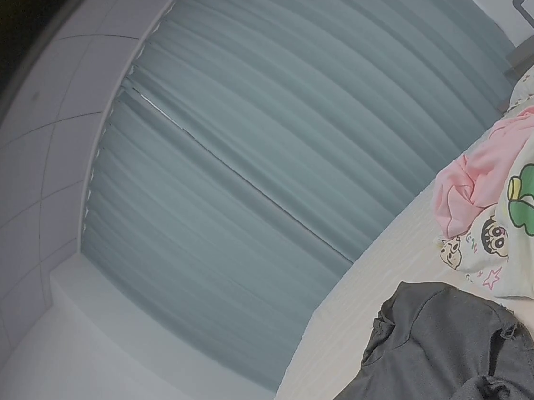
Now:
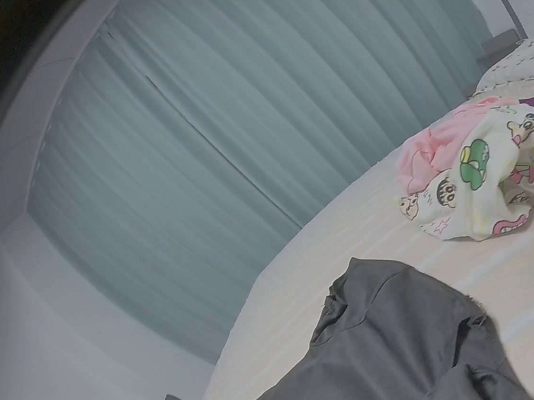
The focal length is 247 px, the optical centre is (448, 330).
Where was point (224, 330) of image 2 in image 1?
[284, 361]
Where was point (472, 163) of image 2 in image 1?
[525, 199]
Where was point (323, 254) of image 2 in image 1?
[368, 298]
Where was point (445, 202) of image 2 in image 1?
[493, 249]
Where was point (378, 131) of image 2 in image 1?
[419, 161]
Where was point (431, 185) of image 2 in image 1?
[474, 226]
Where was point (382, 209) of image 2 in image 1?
[425, 248]
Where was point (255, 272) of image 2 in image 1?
[311, 307]
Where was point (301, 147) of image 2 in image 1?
[345, 186]
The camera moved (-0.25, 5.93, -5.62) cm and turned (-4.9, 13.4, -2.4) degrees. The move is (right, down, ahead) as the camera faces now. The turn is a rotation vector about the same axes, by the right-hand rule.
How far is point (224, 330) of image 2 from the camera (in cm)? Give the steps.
Same point in image 1: (284, 361)
Lens distortion: too large to triangulate
Depth ≈ 164.3 cm
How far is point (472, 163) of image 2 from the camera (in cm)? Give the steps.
Same point in image 1: (525, 199)
Lens distortion: too large to triangulate
Depth ≈ 21.5 cm
